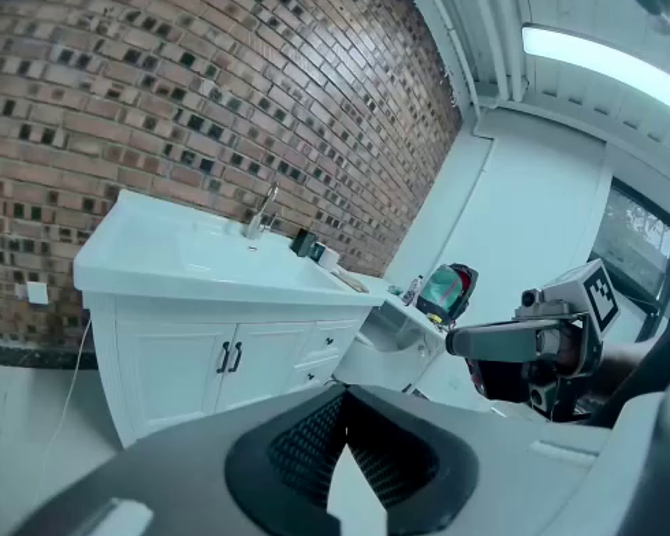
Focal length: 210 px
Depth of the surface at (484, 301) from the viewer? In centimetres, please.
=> 137.7 centimetres
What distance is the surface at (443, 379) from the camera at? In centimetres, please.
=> 140.8 centimetres
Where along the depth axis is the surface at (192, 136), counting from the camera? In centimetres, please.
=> 58.7 centimetres
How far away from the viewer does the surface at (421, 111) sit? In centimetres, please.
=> 124.7 centimetres
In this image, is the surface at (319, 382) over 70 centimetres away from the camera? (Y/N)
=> Y
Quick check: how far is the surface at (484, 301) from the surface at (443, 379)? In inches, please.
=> 28.3 inches
